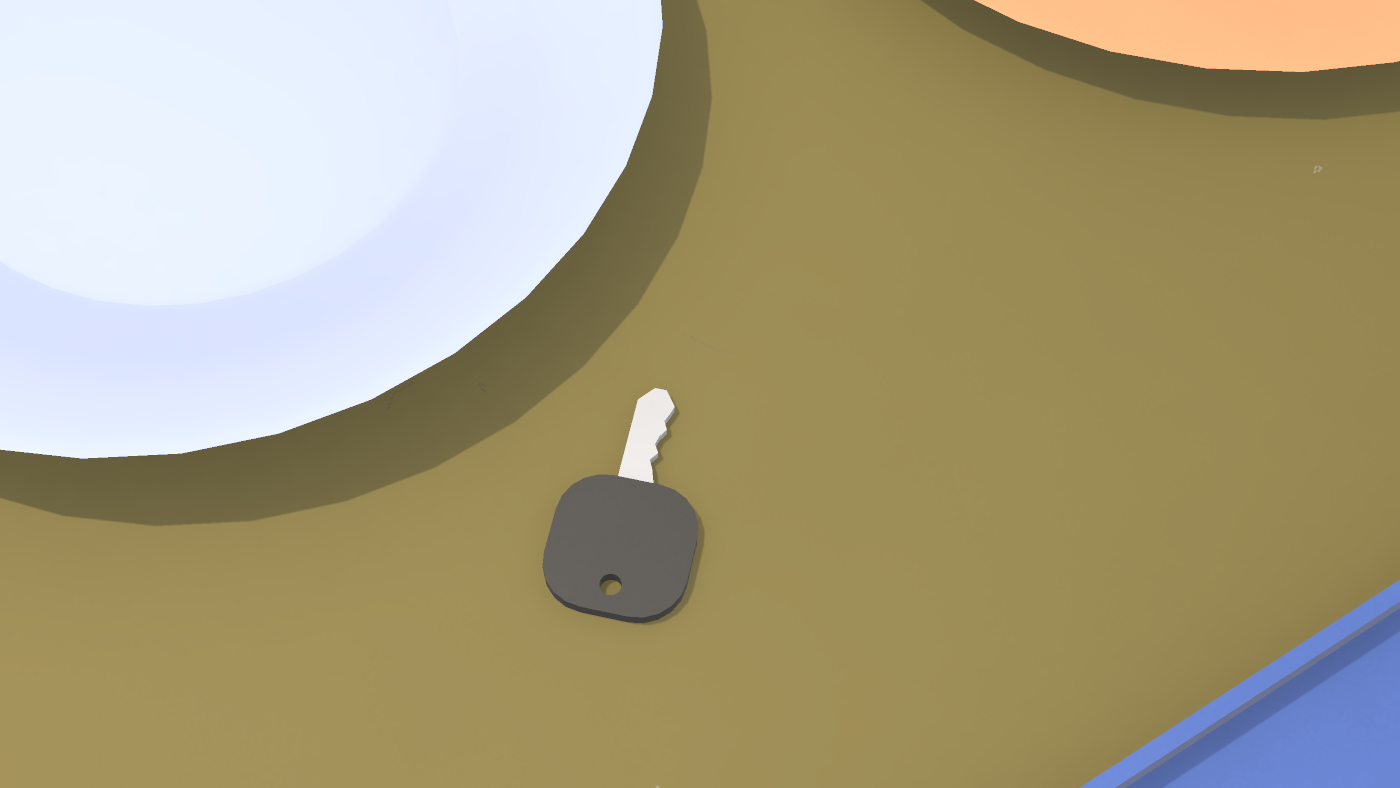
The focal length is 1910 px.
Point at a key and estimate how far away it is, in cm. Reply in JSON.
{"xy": [624, 532], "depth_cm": 33.9}
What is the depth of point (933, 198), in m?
0.38
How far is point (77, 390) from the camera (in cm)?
33.5
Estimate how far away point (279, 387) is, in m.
0.33
